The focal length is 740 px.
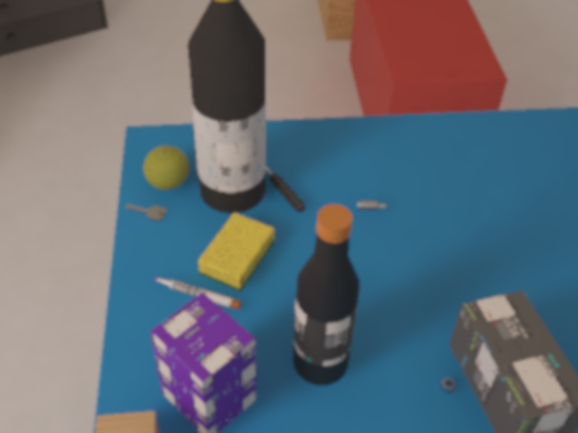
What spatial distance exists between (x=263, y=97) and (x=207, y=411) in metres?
0.356

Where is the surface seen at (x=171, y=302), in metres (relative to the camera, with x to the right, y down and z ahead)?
(-0.137, 0.100, 0.859)

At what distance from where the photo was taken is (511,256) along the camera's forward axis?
0.921 m

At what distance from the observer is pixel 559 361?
2.411ft

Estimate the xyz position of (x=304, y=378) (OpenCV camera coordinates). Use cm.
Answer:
(1.6, 17.1, 79.5)

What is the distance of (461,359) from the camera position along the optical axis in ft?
2.651

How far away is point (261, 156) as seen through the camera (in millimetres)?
913

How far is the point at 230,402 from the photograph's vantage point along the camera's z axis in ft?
2.410

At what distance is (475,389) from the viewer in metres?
0.789

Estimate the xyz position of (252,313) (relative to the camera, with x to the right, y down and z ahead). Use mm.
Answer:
(-42, 110, 853)

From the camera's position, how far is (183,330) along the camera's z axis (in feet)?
2.292

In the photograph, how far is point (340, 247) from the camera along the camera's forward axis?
65.3 centimetres

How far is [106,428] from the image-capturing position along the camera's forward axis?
27.31 inches

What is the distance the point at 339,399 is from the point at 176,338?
0.644 feet
